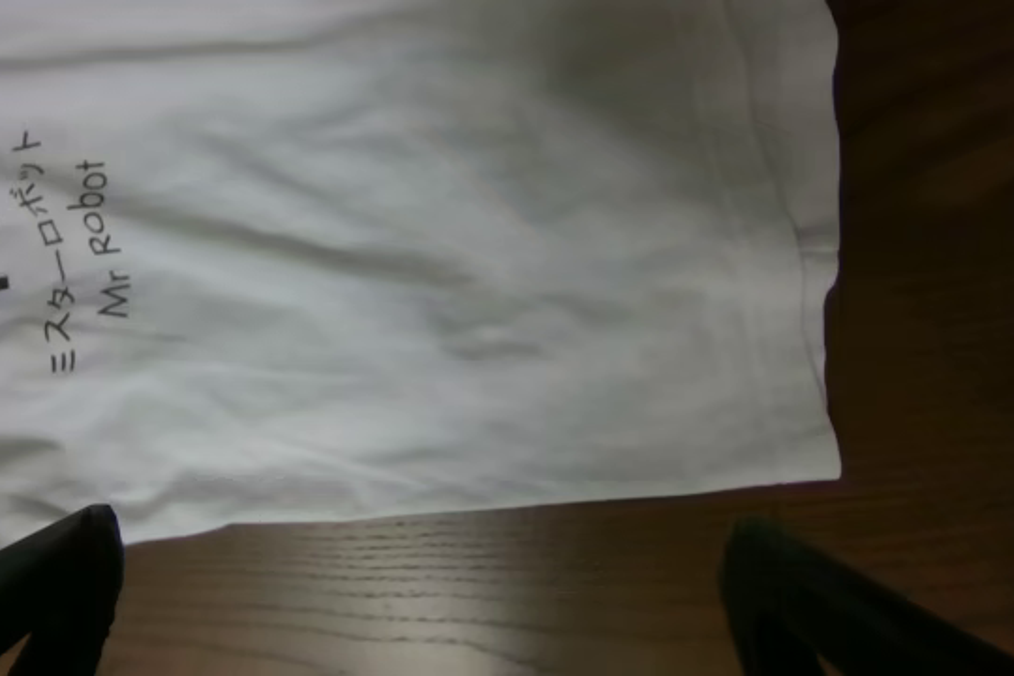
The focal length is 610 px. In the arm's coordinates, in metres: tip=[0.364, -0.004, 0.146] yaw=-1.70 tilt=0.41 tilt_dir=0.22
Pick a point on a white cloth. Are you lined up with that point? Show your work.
White cloth: at (466, 216)
Where the gripper would land: (479, 404)
Offset right in the image ≈ -0.005 m
Offset up in the image ≈ 0.075 m
Image right, in the arm's axes = (cos(yaw), sin(yaw)) = (cos(-1.70), sin(-1.70)) = (-0.129, -0.992)
Image up, in the arm's axes = (-sin(yaw), cos(yaw)) = (0.992, -0.129)
Move = offset right · image right + offset up · image up = -0.005 · (-0.129, -0.992) + 0.075 · (0.992, -0.129) = (0.075, -0.005) m
New position = tip + move = (0.364, -0.004) + (0.075, -0.005) = (0.439, -0.009) m
Distance to move = √(0.075² + (-0.005)²) = 0.075 m
Lined up (within 0.02 m)? 0.075 ≥ 0.02, so no
